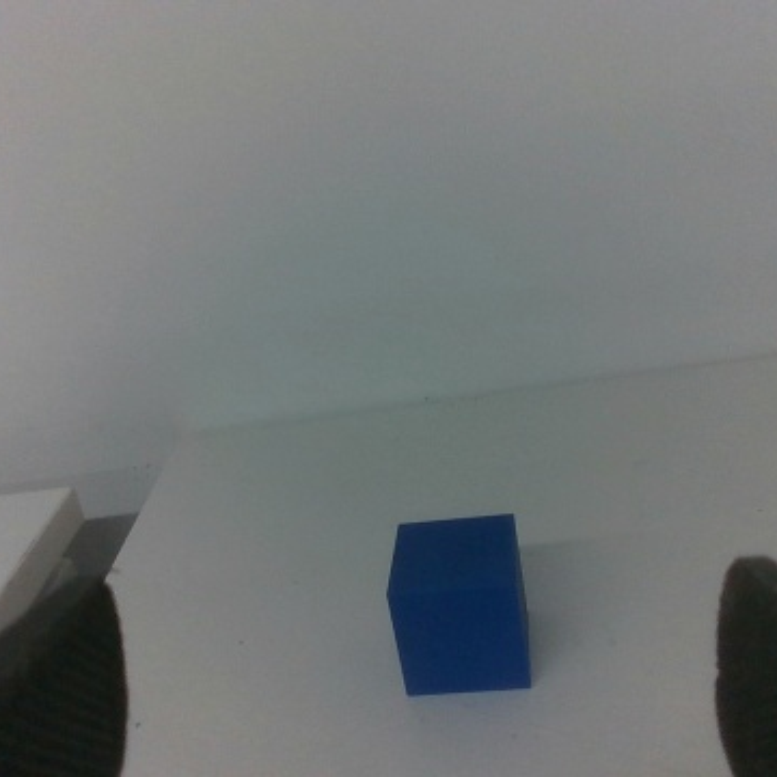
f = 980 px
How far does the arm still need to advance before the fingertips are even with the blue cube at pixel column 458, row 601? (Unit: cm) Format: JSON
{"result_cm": 21.8}
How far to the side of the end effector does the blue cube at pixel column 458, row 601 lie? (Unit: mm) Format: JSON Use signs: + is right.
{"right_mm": 23}
